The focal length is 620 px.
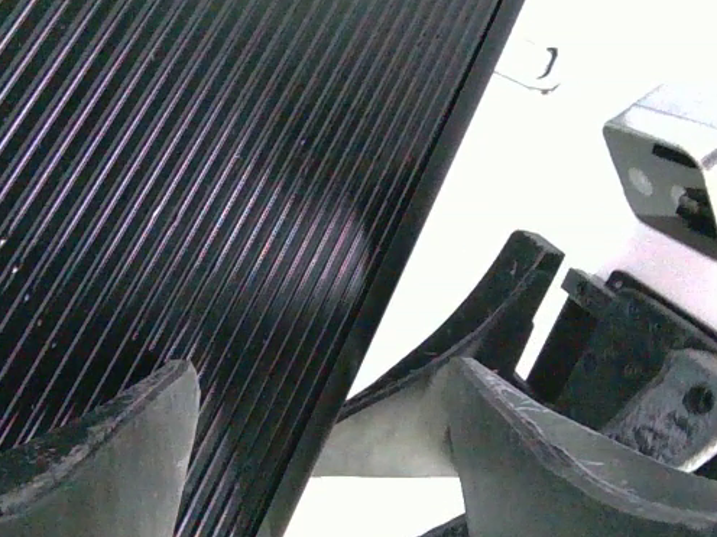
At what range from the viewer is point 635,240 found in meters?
0.522

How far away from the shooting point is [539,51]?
15.32 inches

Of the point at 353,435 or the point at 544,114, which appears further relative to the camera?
the point at 544,114

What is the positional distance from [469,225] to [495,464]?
256mm

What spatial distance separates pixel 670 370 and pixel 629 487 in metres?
0.104

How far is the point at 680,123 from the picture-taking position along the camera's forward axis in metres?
0.183

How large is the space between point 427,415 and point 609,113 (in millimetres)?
330

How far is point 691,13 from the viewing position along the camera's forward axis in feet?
1.818

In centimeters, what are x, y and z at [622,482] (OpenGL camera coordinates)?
(3.1, -2.6, -7.5)

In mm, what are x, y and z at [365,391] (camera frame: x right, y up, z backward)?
(2, -44, -220)

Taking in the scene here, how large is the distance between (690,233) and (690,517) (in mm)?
166

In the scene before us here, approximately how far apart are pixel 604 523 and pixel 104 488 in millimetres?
72

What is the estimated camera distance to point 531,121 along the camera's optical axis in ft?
1.284

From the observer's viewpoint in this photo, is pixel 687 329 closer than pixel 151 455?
No

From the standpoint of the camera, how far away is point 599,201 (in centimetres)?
46.9

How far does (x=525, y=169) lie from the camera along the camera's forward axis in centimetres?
39.2

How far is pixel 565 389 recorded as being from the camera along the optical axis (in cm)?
20.5

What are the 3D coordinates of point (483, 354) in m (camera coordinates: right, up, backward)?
(0.043, -0.030, -0.220)

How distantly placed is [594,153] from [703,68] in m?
0.223

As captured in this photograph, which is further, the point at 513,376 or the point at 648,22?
the point at 648,22

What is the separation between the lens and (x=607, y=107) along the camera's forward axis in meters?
0.461

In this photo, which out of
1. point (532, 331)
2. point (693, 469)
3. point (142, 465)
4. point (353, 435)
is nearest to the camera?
point (142, 465)

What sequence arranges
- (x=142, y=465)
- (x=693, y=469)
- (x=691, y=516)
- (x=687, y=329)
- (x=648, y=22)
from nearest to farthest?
(x=691, y=516) → (x=142, y=465) → (x=693, y=469) → (x=687, y=329) → (x=648, y=22)
